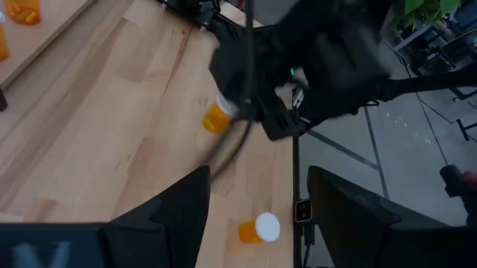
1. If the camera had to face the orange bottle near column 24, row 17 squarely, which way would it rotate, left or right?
left
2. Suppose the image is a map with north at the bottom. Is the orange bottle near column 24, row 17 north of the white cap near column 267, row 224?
no
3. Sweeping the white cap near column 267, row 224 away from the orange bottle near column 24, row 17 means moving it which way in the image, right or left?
right
